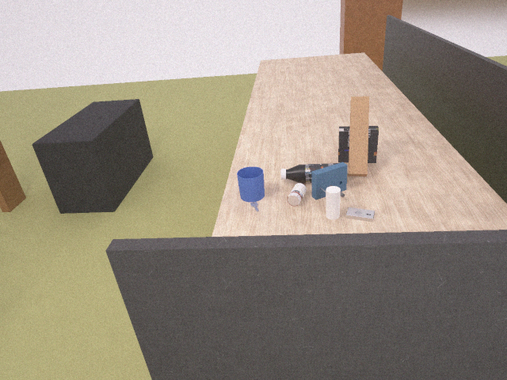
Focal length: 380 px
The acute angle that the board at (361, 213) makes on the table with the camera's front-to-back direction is 65°.
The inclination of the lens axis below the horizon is 30°.
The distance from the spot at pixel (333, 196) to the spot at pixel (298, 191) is 115 mm.
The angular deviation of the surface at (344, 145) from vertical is 0°.
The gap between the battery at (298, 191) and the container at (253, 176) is 71 mm.
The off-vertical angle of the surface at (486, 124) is 0°.
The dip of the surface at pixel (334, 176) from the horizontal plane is 90°.
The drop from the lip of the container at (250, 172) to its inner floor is 68 mm.
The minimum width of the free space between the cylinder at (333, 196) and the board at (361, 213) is 15 mm.
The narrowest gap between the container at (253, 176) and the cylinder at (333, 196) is 175 mm.
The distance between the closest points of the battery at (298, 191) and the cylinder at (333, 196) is 71 mm.
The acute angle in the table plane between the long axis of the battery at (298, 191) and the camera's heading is 25°.
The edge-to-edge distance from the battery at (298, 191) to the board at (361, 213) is 116 mm.
